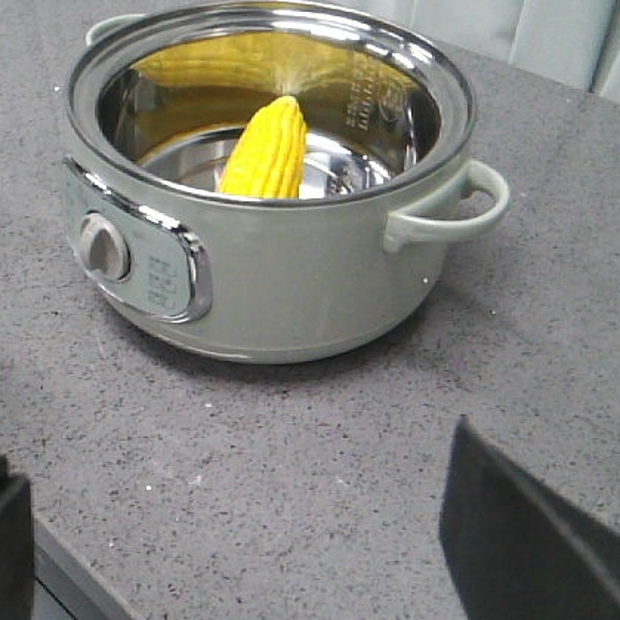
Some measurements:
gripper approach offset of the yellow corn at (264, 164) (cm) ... 35.0
